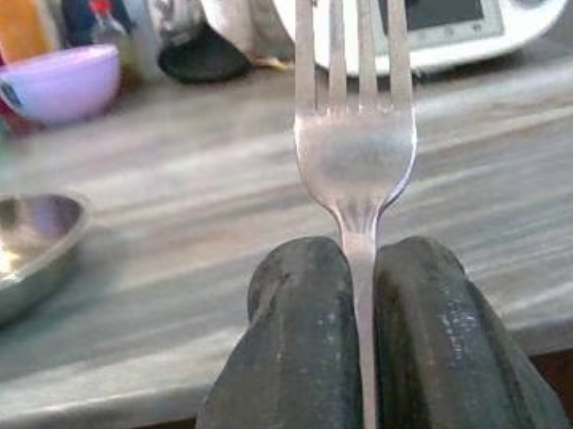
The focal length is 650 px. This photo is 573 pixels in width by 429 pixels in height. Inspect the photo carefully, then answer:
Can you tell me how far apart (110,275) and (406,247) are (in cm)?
27.4

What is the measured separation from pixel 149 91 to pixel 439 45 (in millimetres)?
371

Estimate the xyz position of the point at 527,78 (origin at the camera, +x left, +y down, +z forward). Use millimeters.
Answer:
(-205, -115, 549)

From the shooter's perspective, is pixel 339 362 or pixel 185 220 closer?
pixel 339 362

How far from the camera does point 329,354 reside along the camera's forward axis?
66mm

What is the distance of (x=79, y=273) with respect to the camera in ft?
1.160

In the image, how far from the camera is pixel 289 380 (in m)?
0.062

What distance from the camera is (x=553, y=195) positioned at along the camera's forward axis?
1.110 feet

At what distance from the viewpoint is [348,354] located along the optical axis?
0.221 feet

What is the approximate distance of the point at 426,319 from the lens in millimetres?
69

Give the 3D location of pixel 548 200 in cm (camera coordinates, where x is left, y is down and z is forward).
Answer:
(-13.7, -0.7, 33.4)

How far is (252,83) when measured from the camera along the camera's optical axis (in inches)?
28.62

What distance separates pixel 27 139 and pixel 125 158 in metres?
0.196

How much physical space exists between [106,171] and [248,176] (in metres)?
0.143

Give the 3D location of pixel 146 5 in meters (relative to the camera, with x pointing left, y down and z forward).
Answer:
(0.175, -0.259, 0.829)

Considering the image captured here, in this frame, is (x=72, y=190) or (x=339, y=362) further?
(x=72, y=190)

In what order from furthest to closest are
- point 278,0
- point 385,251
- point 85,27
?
point 85,27, point 278,0, point 385,251

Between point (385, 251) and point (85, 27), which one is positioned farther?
point (85, 27)

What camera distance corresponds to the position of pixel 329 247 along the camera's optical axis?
9.7 centimetres

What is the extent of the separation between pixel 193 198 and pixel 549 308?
0.251 metres

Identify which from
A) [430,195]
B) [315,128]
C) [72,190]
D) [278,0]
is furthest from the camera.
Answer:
[278,0]

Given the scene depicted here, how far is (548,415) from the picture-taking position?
0.061m

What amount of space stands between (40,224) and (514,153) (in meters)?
0.296
